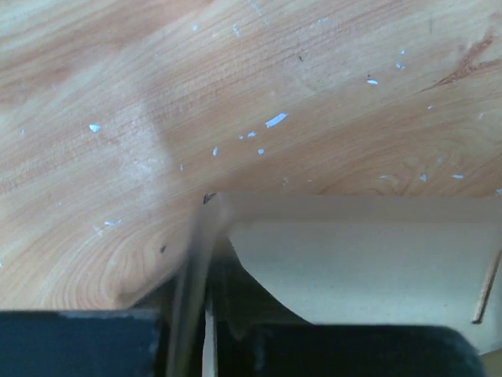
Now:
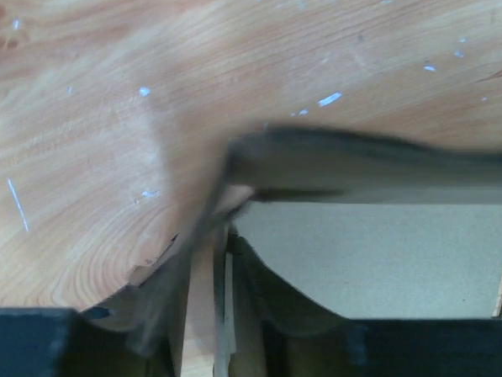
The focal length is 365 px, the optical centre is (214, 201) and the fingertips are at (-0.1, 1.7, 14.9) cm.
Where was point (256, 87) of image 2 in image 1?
[203, 114]
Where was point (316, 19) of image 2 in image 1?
[253, 44]
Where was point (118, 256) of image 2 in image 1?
[90, 282]
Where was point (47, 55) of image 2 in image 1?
out of view
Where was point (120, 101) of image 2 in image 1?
[72, 138]
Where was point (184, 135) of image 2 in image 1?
[137, 167]
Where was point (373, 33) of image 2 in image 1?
[313, 52]
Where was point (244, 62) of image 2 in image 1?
[188, 91]
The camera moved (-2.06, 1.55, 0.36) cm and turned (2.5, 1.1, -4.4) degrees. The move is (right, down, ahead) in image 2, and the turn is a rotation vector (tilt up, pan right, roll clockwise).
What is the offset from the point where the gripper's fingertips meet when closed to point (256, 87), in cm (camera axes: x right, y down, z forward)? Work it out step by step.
In image 1: (203, 114)
Lens distortion: small
Without the rotation = (203, 114) rotated by (-2.5, -1.1, 4.4) degrees = (202, 130)
Shift in x = 202 - 256 = -54 px
Pixels from centre = 202 - 214 = -12 px
Depth = (focal length · move right - pixels from centre · move ahead) / shift = (365 · (-2.06) - (-12) · 0.36) / (-54) = (-751.9 - (-4.32)) / (-54) = -747.58 / (-54) = 13.8 cm
Right of the camera = (x - centre x) · depth / focal length = (256 - 214) · 13.8 / 365 = 1.6 cm
Down from the camera = (y - centre y) · depth / focal length = (87 - 201) · 13.8 / 365 = -4.3 cm
Offset = (right, down, depth) - fingertips = (1.6, -4.3, 13.8) - (-0.1, 1.7, 14.9) = (1.7, -6.0, -1.1) cm
If I closed now, would that point be between the fingertips? no
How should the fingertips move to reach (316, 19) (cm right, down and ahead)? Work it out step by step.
In image 1: (253, 44)
Lens distortion: small
Without the rotation = (253, 44) rotated by (-2.5, -1.1, 4.4) degrees = (256, 66)
Shift in x = 256 - 316 = -60 px
Pixels from centre = 256 - 214 = 42 px
Depth = (focal length · move right - pixels from centre · move ahead) / shift = (365 · (-2.06) - 42 · 0.36) / (-60) = (-751.9 - 15.12) / (-60) = -767.02 / (-60) = 12.8 cm
Right of the camera = (x - centre x) · depth / focal length = (316 - 214) · 12.8 / 365 = 3.6 cm
Down from the camera = (y - centre y) · depth / focal length = (19 - 201) · 12.8 / 365 = -6.4 cm
Offset = (right, down, depth) - fingertips = (3.6, -6.4, 12.8) - (-0.1, 1.7, 14.9) = (3.7, -8.1, -2.1) cm
If I closed now, would that point be between the fingertips? no
